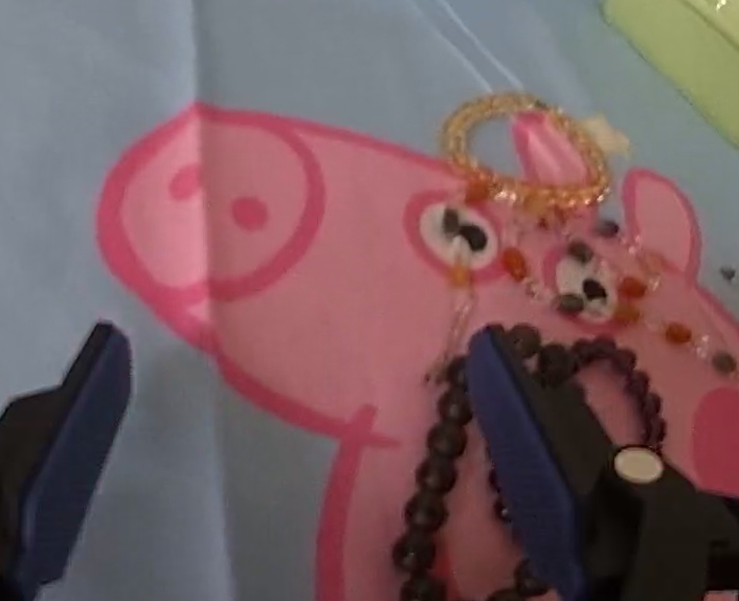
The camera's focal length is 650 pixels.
Would you say the point at 106,61 lies more than 0.4 m from where the camera is? Reply YES or NO.
NO
Quick one: depth of the green basket at 726,47 (m)?
From the lens, the green basket at 726,47 is about 0.267 m away.
farther from camera: the point at 122,292 or the point at 734,197?
Between the point at 122,292 and the point at 734,197, the greater distance from the camera belongs to the point at 734,197.
Find which of the point at 429,46 and the point at 384,329 lies farther from the camera.
Of the point at 429,46 and the point at 384,329, the more remote from the camera is the point at 429,46.
At what distance from the camera does the point at 590,361 appear (m)?
The z-distance from the camera to the point at 590,361 is 0.176 m.
